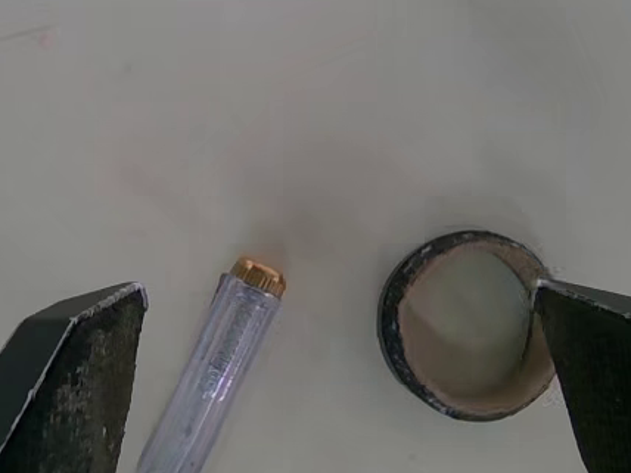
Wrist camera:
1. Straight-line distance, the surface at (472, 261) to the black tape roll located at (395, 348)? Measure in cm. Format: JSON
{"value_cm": 2.6}
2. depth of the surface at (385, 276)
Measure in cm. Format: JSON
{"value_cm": 12.9}
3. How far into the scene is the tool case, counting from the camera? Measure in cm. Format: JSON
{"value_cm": null}
